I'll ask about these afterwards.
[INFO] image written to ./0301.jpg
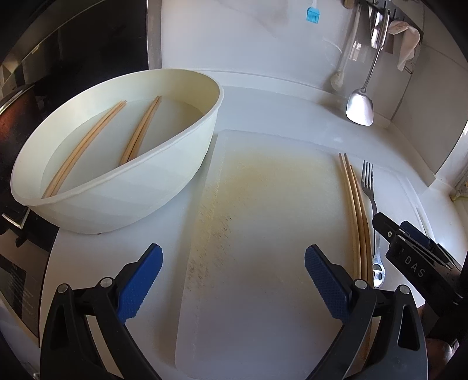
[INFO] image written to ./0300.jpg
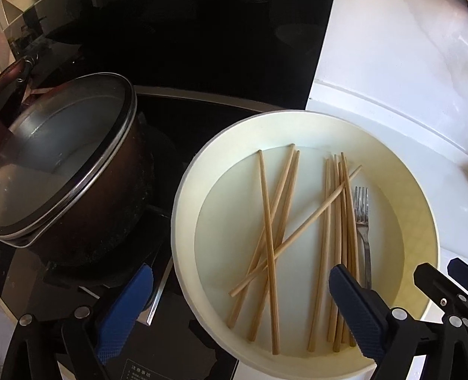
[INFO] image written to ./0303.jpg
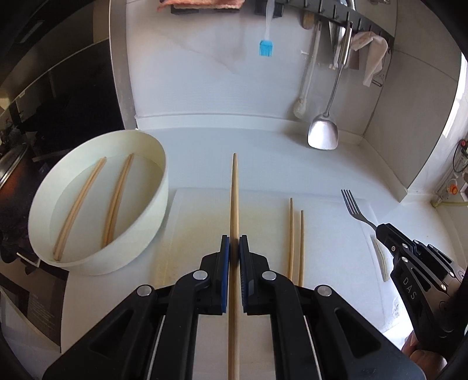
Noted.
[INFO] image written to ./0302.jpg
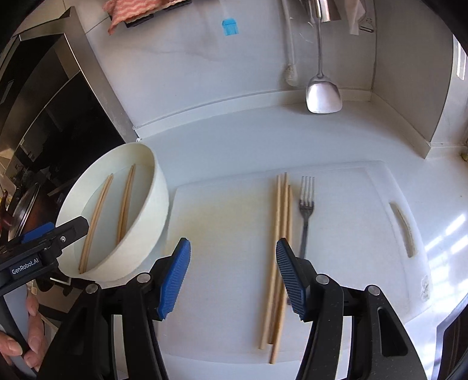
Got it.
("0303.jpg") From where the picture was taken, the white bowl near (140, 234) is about 18.8 cm away.
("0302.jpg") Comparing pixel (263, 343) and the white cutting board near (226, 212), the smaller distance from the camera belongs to pixel (263, 343).
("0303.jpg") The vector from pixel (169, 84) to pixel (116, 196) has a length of 31.4 cm.
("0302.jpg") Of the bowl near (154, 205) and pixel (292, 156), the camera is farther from pixel (292, 156).
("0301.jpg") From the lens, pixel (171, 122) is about 21.9 cm away.
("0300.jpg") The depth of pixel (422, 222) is 20.3 cm.
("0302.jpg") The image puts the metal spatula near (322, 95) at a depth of 35.5 cm.
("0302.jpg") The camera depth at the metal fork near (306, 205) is 24.3 cm.
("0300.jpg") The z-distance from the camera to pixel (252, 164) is 28.6 cm.
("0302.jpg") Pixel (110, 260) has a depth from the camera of 18.1 cm.
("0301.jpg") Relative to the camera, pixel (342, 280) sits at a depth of 6.7 cm.
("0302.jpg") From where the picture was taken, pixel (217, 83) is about 41.4 cm away.
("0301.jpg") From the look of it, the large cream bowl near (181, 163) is 13.1 cm from the camera.
